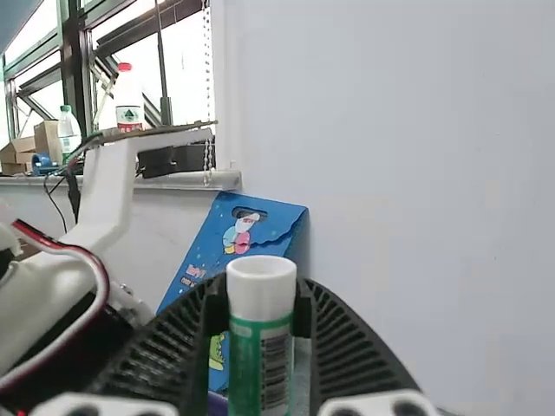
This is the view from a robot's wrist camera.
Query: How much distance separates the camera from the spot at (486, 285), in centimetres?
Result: 41.6 cm
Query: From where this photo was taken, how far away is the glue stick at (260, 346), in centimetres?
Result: 11.6 cm
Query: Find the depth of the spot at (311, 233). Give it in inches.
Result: 22.1 in
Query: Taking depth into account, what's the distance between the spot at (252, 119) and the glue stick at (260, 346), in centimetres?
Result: 54.2 cm
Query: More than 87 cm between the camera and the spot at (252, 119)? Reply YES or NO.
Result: NO
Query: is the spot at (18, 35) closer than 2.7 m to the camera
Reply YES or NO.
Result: YES
